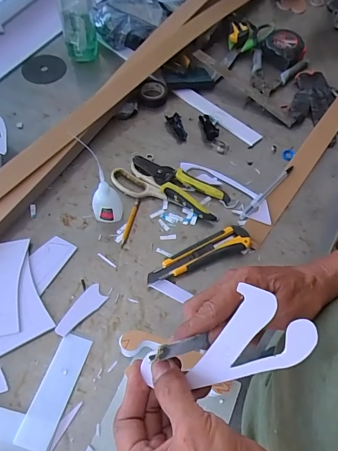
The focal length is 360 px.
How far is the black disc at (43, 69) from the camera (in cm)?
73.6
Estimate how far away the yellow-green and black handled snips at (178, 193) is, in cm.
59.8
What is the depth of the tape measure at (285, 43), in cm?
77.3
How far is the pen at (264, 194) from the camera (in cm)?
60.0
